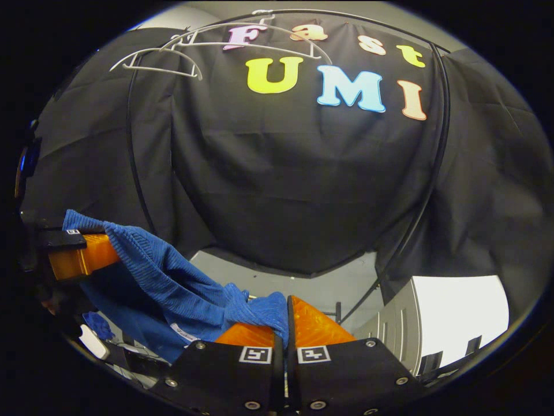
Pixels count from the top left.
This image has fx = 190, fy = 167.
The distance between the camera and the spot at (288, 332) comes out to 3.4 in.
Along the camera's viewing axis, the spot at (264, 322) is 3.7 in out.
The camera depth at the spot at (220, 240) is 46.6 in.
